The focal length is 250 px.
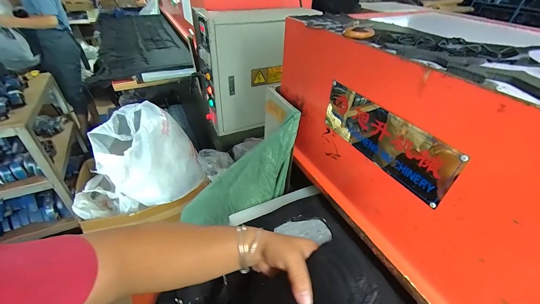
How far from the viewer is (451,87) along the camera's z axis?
0.318 m

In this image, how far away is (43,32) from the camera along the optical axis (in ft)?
4.862

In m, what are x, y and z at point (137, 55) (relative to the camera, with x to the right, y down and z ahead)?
(-0.704, -0.512, 1.310)

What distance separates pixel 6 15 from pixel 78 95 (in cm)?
50.0

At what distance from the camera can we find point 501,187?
0.971 feet

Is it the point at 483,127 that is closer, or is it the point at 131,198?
the point at 483,127

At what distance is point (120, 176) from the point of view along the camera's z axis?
1011 mm

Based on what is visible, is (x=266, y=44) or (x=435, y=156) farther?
(x=266, y=44)

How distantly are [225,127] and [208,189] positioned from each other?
395 millimetres

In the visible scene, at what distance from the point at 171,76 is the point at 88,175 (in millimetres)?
661

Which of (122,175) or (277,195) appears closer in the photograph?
(277,195)

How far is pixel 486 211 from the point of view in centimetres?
31.6

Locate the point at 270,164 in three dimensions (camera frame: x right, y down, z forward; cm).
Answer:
(0.0, 3.1, 64.3)

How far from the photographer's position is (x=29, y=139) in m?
0.906

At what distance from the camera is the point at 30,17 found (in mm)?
1298

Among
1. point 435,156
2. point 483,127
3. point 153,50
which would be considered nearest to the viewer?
point 483,127

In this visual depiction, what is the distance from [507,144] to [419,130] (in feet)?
0.348

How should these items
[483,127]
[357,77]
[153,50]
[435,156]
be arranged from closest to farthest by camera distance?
[483,127] < [435,156] < [357,77] < [153,50]

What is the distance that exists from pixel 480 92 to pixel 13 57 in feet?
6.965

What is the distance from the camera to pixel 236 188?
70.4 centimetres

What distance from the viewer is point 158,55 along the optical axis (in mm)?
1398

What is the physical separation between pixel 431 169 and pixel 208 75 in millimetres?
868

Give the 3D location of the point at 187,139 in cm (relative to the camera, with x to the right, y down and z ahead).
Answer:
(-44.9, -6.6, 134.8)
